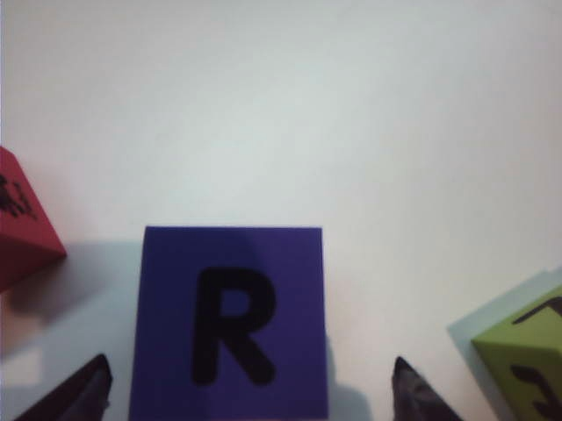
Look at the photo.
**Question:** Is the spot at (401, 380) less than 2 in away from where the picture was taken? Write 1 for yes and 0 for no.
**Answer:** 0

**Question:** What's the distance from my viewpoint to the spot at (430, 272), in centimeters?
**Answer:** Somewhere near 16.3 cm.

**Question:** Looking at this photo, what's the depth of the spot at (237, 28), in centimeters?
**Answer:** 18.8 cm, roughly.

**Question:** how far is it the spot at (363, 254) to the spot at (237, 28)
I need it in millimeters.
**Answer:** Looks like 120 mm.

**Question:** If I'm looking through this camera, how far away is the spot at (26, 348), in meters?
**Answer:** It's 0.148 m away.

